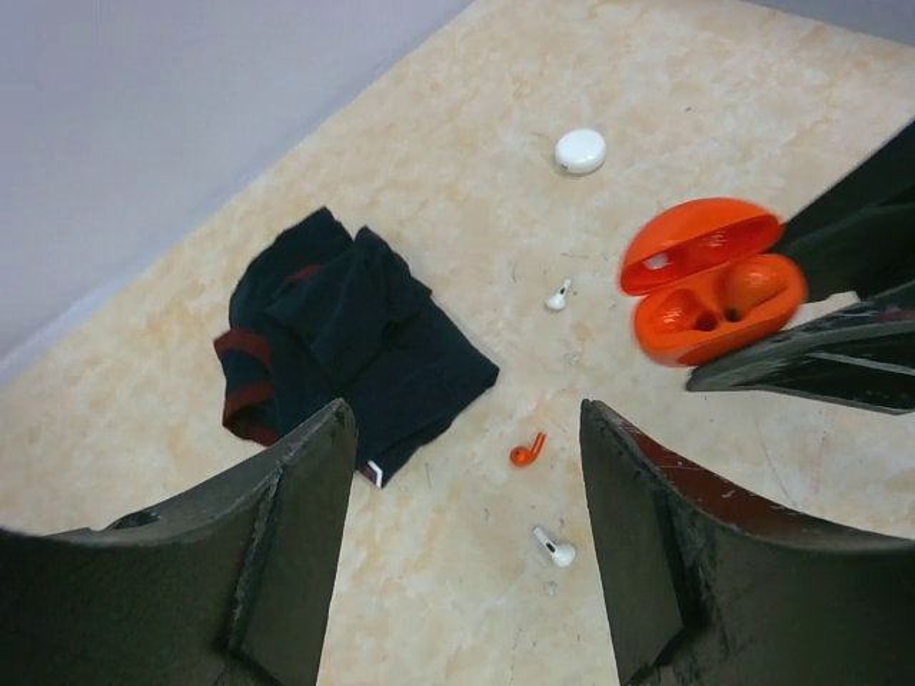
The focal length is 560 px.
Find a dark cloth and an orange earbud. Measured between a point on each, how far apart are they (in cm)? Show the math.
Dark cloth: pixel (345, 336), depth ≈ 41.7 cm
Orange earbud: pixel (528, 452), depth ≈ 41.2 cm
Offset across the image ≈ 16.1 cm
Depth offset = 41.7 - 41.2 = 0.5 cm
Distance = √(offset across the image² + depth offset²) = √(16.1² + 0.5²) = 16.1 cm
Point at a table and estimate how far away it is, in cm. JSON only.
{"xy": [744, 86], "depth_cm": 54.6}
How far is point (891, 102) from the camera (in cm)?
49.7
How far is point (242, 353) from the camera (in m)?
0.460
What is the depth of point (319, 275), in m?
0.444
